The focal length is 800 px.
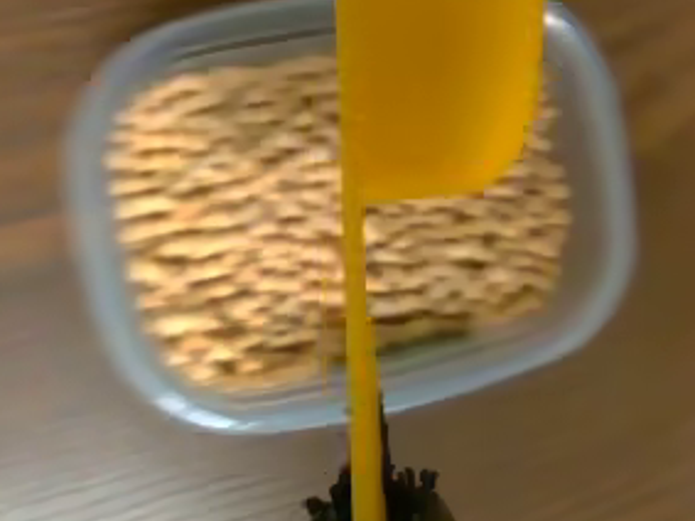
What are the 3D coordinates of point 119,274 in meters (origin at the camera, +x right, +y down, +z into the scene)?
(-0.062, 0.004, 0.216)

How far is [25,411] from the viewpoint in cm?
27.6

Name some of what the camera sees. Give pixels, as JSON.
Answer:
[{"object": "yellow scoop", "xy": [438, 18]}]

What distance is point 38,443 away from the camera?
278 millimetres

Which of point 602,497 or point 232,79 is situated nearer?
point 232,79

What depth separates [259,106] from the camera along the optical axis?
0.776ft

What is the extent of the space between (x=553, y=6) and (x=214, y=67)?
0.10 meters

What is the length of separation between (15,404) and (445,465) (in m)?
0.16

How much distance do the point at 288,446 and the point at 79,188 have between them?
5.29 inches

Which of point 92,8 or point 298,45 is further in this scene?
point 92,8

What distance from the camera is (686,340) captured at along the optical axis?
1.100 feet

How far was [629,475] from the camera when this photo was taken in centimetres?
33.1

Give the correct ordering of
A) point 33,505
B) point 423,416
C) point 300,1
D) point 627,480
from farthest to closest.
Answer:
1. point 627,480
2. point 423,416
3. point 33,505
4. point 300,1

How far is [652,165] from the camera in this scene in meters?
0.33

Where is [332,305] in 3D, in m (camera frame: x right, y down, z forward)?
(-0.004, 0.014, 0.244)

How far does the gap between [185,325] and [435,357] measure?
7.5 cm

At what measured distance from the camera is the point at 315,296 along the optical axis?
242 mm

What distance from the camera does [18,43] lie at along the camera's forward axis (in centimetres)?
27.3
